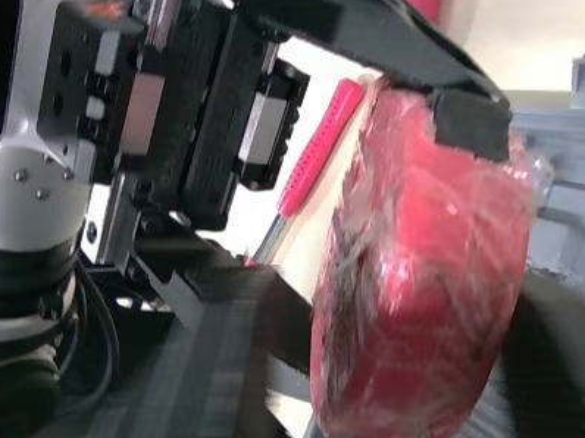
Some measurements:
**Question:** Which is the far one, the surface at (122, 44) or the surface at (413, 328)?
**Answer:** the surface at (122, 44)

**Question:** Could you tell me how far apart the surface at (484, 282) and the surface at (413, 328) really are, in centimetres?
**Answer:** 1.0 cm

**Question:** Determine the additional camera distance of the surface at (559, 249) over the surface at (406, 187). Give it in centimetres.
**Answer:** 14.8 cm

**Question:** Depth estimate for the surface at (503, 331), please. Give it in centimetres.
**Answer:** 7.1 cm

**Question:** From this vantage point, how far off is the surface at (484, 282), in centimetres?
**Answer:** 6.9 cm

